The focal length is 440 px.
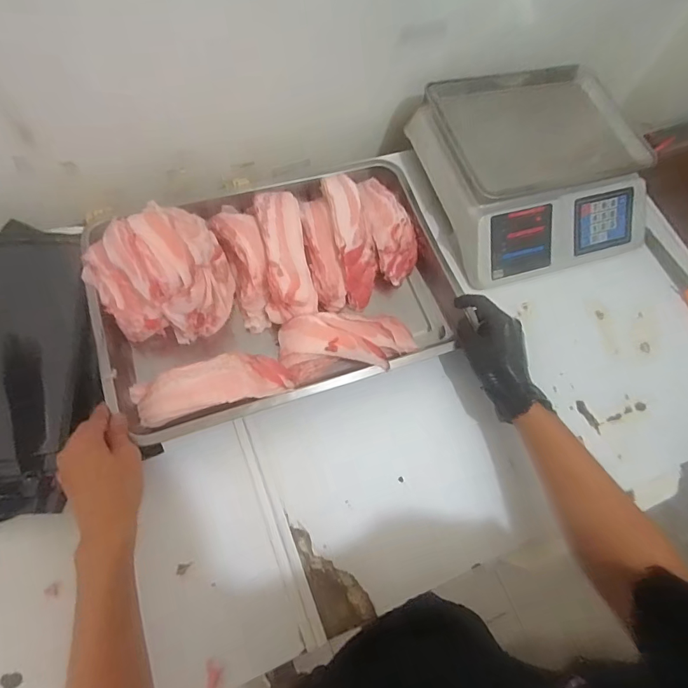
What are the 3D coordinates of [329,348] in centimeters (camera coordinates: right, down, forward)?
(-1.9, 0.5, 57.3)

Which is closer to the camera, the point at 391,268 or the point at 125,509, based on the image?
the point at 125,509

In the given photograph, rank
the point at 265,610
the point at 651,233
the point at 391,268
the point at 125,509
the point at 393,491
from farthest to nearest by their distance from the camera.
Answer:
the point at 651,233, the point at 391,268, the point at 393,491, the point at 265,610, the point at 125,509

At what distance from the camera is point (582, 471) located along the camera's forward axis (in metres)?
0.500

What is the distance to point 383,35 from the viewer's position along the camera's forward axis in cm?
66.8

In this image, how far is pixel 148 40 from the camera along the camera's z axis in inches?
24.29

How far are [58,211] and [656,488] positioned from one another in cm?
96.2

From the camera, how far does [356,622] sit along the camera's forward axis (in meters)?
0.520

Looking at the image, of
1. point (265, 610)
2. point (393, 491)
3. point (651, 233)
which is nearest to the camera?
point (265, 610)

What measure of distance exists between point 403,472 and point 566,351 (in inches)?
12.64

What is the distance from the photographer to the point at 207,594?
20.14 inches

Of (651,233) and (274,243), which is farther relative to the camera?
(651,233)

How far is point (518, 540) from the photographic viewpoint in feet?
1.853

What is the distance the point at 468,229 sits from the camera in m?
0.677

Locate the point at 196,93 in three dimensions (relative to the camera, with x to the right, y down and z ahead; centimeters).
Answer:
(-22.9, -38.7, 68.2)

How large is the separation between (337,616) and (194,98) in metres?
0.756

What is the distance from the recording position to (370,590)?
53.3 cm

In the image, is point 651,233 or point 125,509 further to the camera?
point 651,233

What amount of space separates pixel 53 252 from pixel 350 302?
1.376 ft

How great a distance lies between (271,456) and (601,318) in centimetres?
56.2

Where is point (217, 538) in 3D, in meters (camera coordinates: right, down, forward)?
(-0.154, 0.237, 0.538)

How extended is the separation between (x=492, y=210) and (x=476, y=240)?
4.8 cm

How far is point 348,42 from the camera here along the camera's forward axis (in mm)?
685
